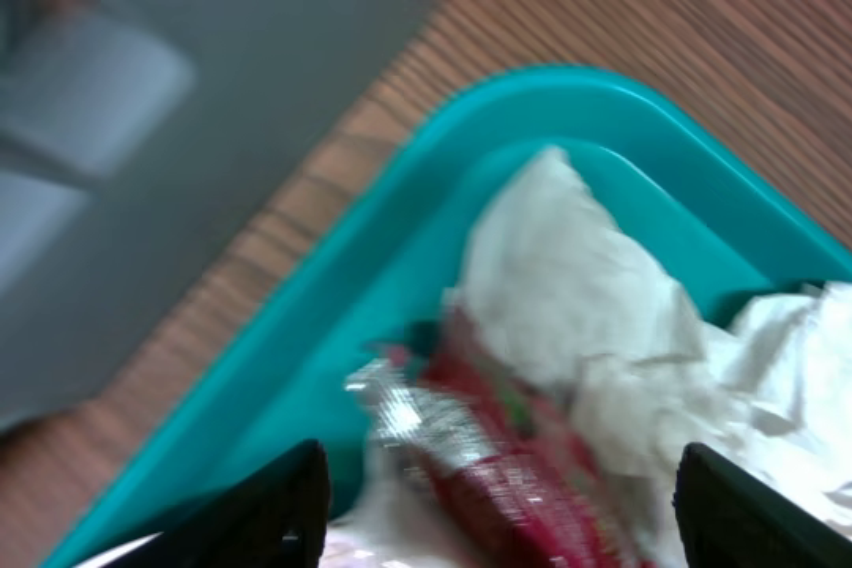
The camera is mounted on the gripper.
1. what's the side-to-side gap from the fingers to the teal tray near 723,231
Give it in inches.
Should be 2.5in right.
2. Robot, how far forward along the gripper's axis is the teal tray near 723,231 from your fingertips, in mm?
69mm from the fingertips.
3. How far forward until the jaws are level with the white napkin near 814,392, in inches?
Approx. 1.3in.
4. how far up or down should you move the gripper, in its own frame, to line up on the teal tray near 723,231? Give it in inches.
It's 0.9in up in the gripper's frame.
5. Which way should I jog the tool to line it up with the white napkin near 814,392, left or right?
The white napkin near 814,392? right.
